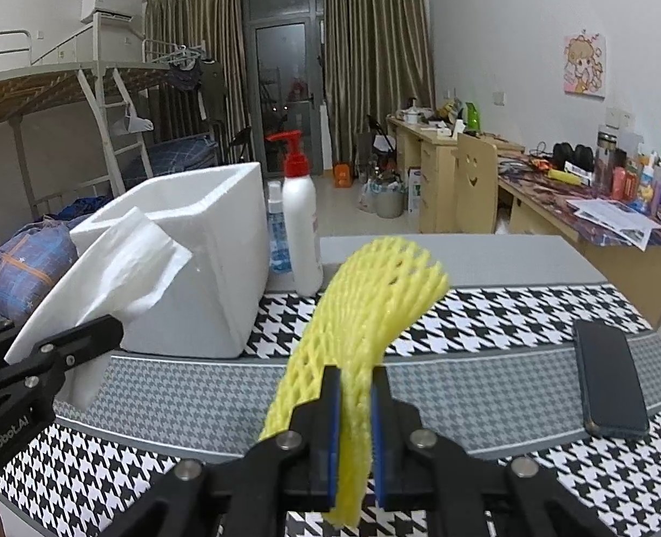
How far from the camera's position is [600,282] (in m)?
0.391

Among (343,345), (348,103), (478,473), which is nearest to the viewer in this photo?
(478,473)

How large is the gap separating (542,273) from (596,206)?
1.743ft

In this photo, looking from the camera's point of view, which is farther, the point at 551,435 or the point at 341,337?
the point at 551,435

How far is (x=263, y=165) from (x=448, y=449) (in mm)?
4158

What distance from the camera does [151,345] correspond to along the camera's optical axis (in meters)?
0.327

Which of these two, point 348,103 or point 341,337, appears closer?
point 341,337

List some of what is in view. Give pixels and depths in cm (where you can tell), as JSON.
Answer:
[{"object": "yellow foam net", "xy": [370, 311]}, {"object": "white pump bottle", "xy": [299, 225], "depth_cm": 37.2}]

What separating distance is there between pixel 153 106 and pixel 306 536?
4.420m

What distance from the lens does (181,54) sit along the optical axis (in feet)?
7.786

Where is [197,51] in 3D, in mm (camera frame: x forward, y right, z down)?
(2823, -1471, -2367)

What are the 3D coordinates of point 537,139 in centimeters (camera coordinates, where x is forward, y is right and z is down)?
(146.9, 111.6, -73.3)

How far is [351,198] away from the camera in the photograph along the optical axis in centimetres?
308.4

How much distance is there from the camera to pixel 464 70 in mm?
2326

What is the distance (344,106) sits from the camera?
3389 millimetres

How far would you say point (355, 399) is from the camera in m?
0.100

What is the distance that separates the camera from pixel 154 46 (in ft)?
9.401

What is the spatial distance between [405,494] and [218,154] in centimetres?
400.6
